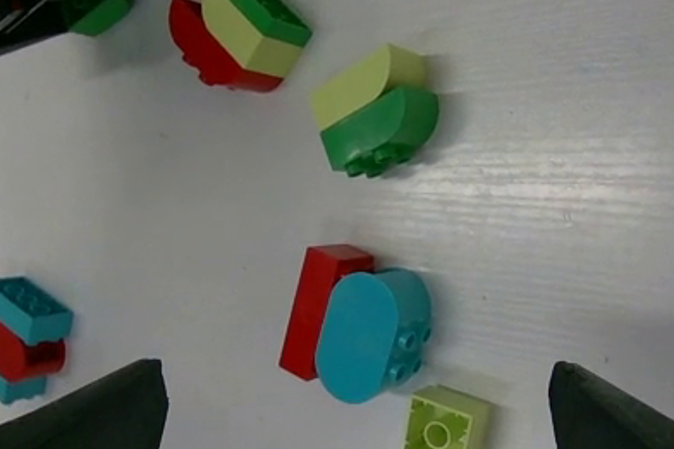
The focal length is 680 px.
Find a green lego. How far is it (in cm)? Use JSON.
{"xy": [447, 420], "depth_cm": 30.2}
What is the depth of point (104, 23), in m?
0.408
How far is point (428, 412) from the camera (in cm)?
31.0
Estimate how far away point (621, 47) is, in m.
0.264
